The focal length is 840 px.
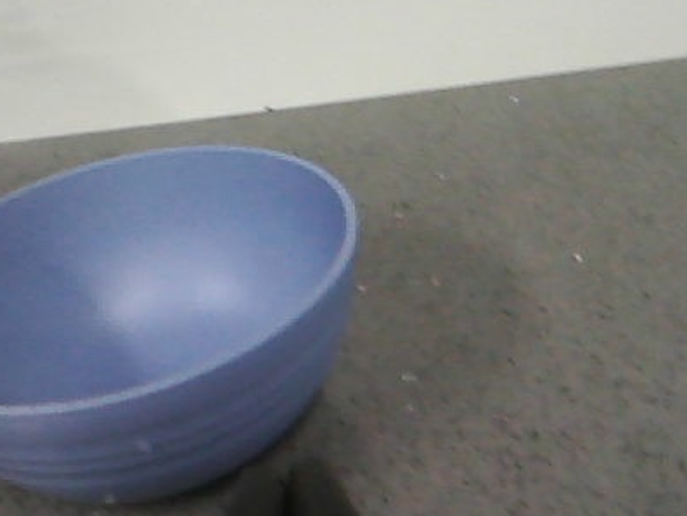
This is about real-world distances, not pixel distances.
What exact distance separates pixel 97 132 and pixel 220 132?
0.088 meters

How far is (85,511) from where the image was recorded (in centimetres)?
26.6

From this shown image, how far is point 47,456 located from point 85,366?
0.106 metres

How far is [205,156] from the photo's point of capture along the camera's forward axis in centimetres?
31.6

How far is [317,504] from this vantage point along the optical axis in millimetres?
97

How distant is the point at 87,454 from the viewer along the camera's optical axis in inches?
8.10

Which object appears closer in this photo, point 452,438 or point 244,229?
point 452,438

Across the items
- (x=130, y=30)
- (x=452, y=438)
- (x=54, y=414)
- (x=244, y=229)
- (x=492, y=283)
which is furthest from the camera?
(x=130, y=30)

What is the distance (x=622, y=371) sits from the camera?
29.1 centimetres

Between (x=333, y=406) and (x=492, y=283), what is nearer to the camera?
(x=333, y=406)

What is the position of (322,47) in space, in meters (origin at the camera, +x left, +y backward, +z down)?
(0.013, -0.536, -0.131)

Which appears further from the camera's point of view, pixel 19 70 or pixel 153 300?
pixel 19 70

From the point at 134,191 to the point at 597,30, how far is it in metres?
0.339

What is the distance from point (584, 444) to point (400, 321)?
89 mm

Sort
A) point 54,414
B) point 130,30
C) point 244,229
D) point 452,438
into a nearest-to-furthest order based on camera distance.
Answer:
point 54,414, point 452,438, point 244,229, point 130,30

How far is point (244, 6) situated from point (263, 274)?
10.08 inches

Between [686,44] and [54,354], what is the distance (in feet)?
1.406

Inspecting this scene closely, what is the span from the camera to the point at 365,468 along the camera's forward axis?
0.265 meters

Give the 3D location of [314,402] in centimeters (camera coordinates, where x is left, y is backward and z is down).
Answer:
(1.0, -29.3, 5.0)

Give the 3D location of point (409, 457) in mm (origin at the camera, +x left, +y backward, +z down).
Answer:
(-21, -268, 63)

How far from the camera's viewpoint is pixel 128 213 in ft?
1.054

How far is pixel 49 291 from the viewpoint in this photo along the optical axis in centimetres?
30.5

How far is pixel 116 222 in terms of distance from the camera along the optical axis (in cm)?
32.0
